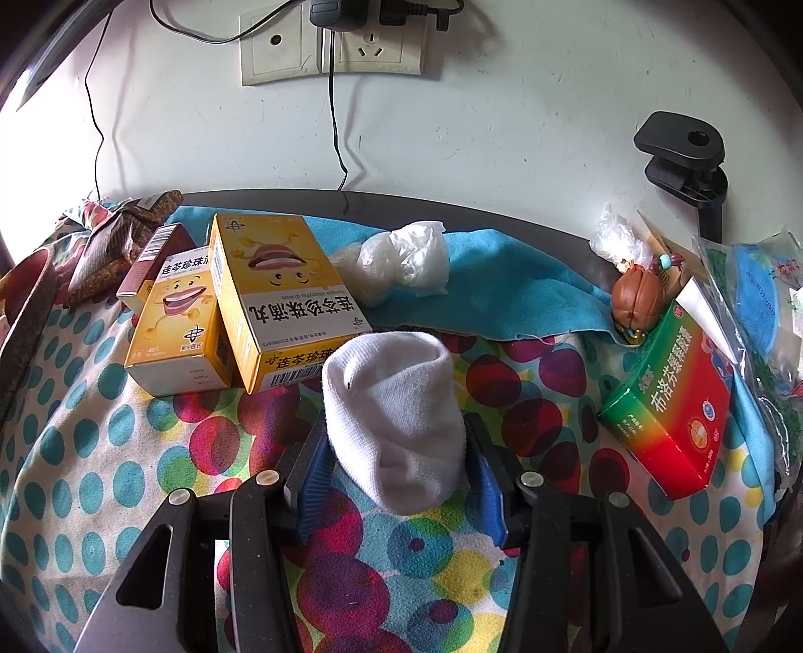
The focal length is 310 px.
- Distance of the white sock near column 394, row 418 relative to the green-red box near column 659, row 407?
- 12.0 cm
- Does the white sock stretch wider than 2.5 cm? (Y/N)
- Y
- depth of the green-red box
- 10.0 cm
